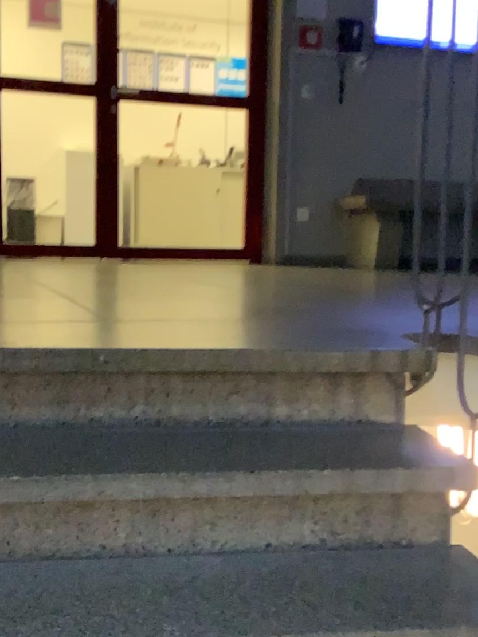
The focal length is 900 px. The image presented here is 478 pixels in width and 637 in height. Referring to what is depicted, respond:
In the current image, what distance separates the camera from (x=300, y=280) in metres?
3.35

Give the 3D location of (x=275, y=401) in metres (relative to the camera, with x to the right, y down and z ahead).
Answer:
(0.08, 0.18, 1.91)

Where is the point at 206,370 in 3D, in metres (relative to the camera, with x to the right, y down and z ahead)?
(-0.07, 0.11, 1.88)

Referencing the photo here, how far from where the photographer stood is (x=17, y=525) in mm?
1591

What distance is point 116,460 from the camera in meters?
1.64

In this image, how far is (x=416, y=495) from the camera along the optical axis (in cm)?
166

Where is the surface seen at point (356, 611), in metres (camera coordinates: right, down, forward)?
(0.19, 0.47, 1.42)

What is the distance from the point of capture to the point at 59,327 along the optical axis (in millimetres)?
2063

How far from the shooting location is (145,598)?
4.76ft

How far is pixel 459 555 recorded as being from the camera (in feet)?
5.36

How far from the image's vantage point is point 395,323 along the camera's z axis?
7.36 feet

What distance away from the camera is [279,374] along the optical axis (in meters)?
1.91
